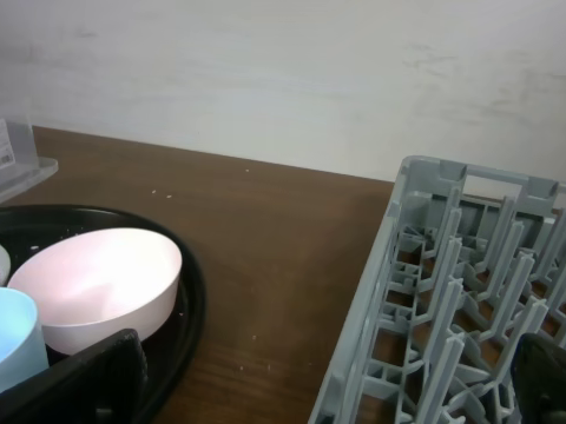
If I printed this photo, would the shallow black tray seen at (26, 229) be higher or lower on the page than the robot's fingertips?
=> higher
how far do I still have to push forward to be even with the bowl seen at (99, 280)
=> 0.204 m
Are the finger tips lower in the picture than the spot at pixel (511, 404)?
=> no
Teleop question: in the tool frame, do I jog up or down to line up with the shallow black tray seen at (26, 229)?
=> down
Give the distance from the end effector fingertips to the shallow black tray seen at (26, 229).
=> 0.448 m
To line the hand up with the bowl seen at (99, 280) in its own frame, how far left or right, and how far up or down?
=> left by 0.197 m, down by 0.124 m
